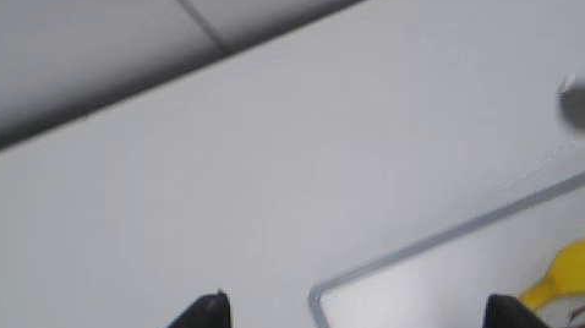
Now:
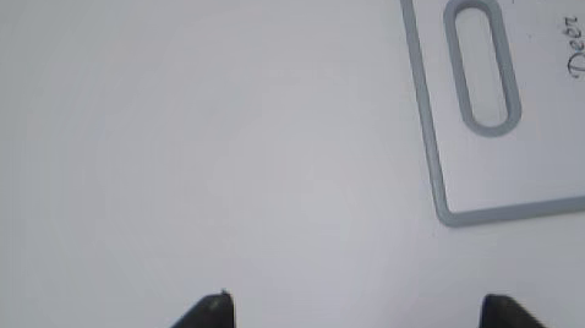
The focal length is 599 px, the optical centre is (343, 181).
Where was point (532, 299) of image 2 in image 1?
out of view
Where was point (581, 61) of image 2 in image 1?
out of view
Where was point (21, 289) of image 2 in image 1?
out of view
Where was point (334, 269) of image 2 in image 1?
out of view
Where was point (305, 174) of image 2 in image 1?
out of view
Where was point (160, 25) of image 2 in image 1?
out of view
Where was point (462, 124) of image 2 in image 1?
out of view
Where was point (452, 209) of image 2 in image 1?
out of view
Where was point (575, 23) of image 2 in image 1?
out of view
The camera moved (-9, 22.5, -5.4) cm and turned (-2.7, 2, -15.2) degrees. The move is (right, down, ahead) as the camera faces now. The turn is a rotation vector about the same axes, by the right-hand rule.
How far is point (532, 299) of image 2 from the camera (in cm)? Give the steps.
Same point in image 1: out of view, so can't triangulate
Depth ≈ 38.6 cm
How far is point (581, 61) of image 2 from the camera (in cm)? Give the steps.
Same point in image 1: out of view, so can't triangulate
Depth ≈ 41.3 cm
